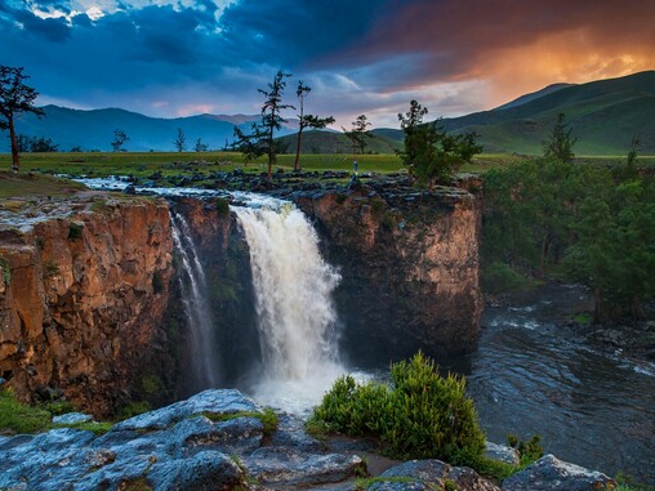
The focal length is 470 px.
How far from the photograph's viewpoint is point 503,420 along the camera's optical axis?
101ft

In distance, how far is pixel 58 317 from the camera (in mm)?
21141

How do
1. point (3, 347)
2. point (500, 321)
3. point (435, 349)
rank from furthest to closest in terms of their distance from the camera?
point (500, 321) > point (435, 349) > point (3, 347)

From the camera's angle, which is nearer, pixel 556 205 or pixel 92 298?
pixel 92 298

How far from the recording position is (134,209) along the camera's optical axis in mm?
28080

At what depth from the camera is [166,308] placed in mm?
31616

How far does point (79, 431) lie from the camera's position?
10.2m

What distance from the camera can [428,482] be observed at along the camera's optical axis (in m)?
8.38

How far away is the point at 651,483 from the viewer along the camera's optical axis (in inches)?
937

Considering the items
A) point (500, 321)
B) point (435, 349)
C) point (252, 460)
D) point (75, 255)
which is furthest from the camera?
point (500, 321)

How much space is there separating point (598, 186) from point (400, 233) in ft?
128

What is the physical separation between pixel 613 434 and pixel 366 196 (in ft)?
82.7

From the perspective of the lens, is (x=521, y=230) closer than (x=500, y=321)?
No

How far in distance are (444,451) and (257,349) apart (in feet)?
90.2

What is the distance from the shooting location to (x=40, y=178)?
3614cm

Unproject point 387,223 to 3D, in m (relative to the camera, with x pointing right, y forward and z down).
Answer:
(5.35, 42.43, -1.97)

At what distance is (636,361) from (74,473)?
4326 centimetres

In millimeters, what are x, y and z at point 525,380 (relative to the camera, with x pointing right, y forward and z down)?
(15118, 36546, 10346)

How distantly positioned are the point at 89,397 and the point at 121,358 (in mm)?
3702

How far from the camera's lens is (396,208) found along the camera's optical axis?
43.5 m

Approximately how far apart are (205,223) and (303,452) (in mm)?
26961

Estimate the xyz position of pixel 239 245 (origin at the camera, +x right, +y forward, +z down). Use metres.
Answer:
(-6.75, 35.91, -0.01)

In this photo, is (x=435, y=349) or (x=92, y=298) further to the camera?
(x=435, y=349)
